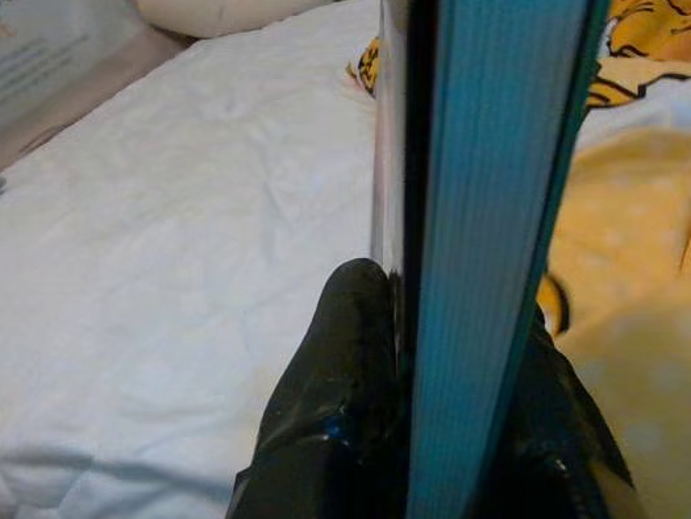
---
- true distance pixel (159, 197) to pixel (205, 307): 26.0 cm.
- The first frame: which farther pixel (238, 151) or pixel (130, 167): Pixel (130, 167).
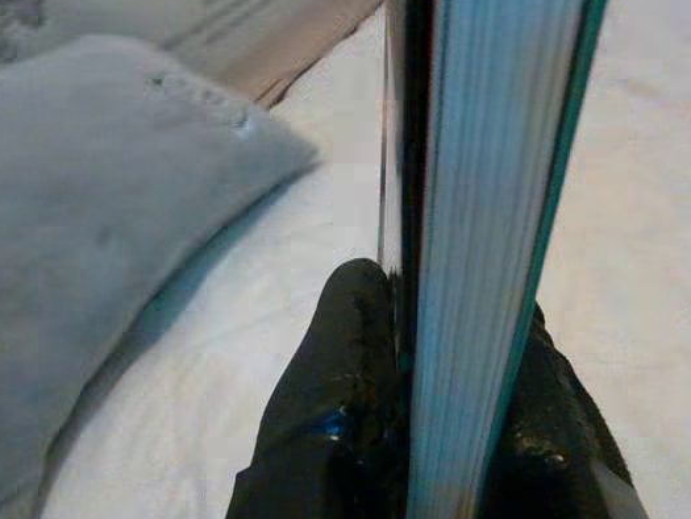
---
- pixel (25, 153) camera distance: 36.4 cm.
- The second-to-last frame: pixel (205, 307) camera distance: 42.1 cm.
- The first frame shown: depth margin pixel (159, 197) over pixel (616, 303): 40.6 cm.
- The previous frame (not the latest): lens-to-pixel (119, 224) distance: 61.5 cm.
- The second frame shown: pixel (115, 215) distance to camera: 37.2 cm.
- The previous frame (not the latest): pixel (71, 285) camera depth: 54.0 cm.
